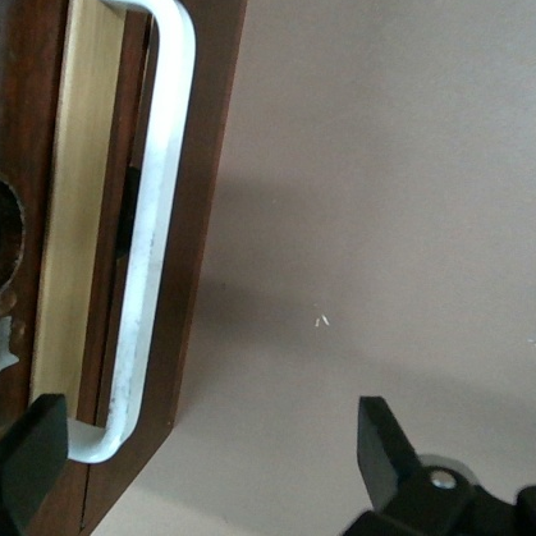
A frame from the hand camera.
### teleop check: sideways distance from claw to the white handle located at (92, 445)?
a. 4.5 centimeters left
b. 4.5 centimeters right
a

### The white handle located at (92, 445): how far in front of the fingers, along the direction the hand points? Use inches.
0.6 inches.

